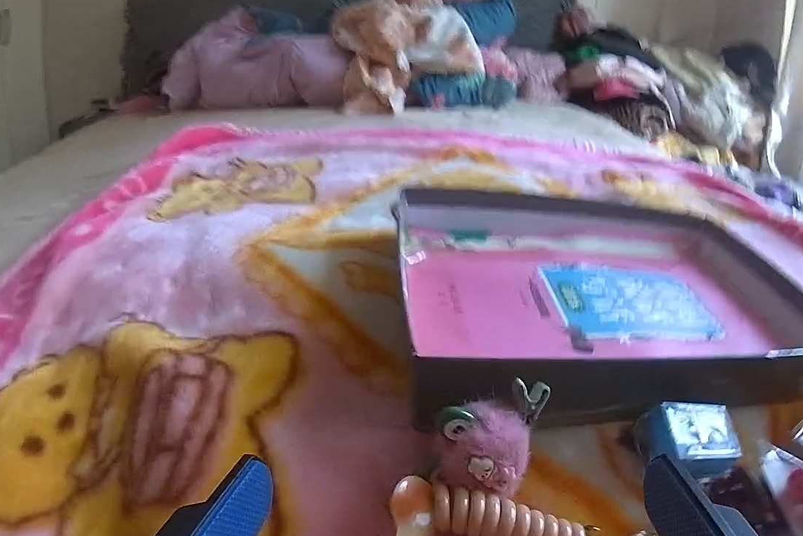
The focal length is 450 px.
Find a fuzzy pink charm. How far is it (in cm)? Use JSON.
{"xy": [493, 453], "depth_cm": 15.3}
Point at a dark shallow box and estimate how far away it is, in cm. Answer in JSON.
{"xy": [603, 394], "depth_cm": 19.2}
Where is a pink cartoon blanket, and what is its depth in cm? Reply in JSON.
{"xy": [88, 427], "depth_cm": 16.8}
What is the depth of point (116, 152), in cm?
75.5
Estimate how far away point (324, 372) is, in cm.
22.0
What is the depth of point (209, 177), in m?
0.494
